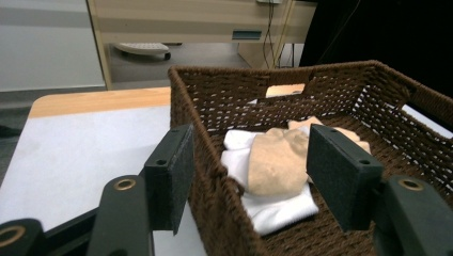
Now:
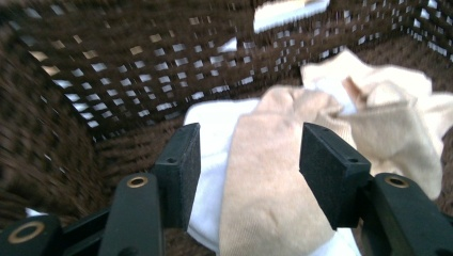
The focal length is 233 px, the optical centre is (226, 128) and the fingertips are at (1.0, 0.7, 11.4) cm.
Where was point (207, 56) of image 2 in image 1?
[242, 104]
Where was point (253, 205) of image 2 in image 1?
[264, 164]
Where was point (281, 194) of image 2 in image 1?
[277, 164]
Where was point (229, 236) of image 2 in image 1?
[252, 174]
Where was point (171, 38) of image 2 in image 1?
[229, 93]
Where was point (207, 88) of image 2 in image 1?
[237, 122]
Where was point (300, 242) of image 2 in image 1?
[285, 184]
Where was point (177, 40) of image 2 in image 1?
[232, 94]
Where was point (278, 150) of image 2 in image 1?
[276, 148]
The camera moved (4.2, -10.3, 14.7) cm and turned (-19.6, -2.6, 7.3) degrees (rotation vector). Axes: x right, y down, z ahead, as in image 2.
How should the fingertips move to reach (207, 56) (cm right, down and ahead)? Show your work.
Match in image 1: (242, 104)
Lens distortion: small
With the camera's turn undone = (242, 104) rotated by (19.6, 2.6, -7.3) degrees = (246, 14)
Disparity in y = 14 - 56 = -42 px
Pixels from centre = 14 - 128 = -114 px
Depth = (focal length × move down - pixels from centre × move ahead) / disparity = (233 × (-10.3) - (-114) × 14.7) / (-42) = (-2399.9 - (-1675.8)) / (-42) = -724.1 / (-42) = 17.2 cm
Right of the camera = (x - centre x) × depth / focal length = (207 - 226) × 17.2 / 233 = -1.4 cm
Down from the camera = (y - centre y) × depth / focal length = (56 - 128) × 17.2 / 233 = -5.3 cm
From the fingertips = (right, down, depth) - fingertips = (-1.4, -5.3, 17.2) - (1.0, 0.7, 11.4) = (-2.4, -6.0, 5.8) cm
Between the fingers? no
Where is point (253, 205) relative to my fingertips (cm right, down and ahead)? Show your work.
Match in image 1: (264, 164)
Lens distortion: small
With the camera's turn undone = (264, 164) rotated by (19.6, 2.6, -7.3) degrees = (275, 78)
Disparity in y = 78 - 205 = -127 px
Pixels from centre = 78 - 128 = -50 px
Depth = (focal length × move down - pixels from centre × move ahead) / disparity = (233 × (-10.3) - (-50) × 14.7) / (-127) = (-2399.9 - (-735)) / (-127) = -1664.9 / (-127) = 13.1 cm
Right of the camera = (x - centre x) × depth / focal length = (253 - 226) × 13.1 / 233 = 1.5 cm
Down from the camera = (y - centre y) × depth / focal length = (205 - 128) × 13.1 / 233 = 4.3 cm
From the fingertips = (right, down, depth) - fingertips = (1.5, 4.3, 13.1) - (1.0, 0.7, 11.4) = (0.5, 3.6, 1.7) cm
Between the fingers? no
